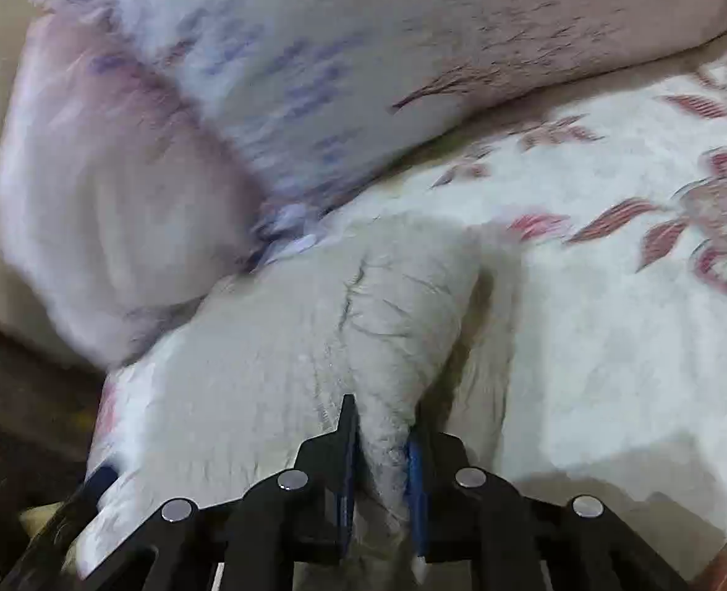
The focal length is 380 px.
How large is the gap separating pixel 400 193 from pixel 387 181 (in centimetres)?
2.6

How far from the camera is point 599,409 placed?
8.7 centimetres

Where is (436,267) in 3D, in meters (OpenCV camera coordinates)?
(0.023, -0.009, 0.120)

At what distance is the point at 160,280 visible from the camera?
29.8 cm

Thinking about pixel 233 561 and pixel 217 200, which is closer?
pixel 233 561

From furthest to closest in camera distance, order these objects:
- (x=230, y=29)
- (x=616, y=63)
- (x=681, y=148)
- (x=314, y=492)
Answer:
(x=230, y=29)
(x=616, y=63)
(x=681, y=148)
(x=314, y=492)

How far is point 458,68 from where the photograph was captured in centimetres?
17.3

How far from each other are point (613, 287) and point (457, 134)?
5.55 inches

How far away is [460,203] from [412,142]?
68mm

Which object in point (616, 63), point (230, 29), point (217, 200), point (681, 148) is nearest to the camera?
point (681, 148)

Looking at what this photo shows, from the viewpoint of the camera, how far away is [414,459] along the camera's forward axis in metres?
0.08

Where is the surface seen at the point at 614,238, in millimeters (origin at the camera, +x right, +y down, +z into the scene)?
(89, -22, 114)

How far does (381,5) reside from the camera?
0.15 metres

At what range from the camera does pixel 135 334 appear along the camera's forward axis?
1.197 feet

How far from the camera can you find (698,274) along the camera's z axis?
89 millimetres

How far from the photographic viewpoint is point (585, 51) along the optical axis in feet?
0.48

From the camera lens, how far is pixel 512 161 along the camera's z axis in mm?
164

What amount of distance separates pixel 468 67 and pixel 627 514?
0.21 m

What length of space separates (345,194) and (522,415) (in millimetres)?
190

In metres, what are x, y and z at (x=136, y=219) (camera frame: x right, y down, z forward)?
(-0.191, -0.066, 0.275)

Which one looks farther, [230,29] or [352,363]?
[230,29]

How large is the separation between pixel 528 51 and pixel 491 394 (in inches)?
6.80

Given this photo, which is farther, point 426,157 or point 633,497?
point 426,157
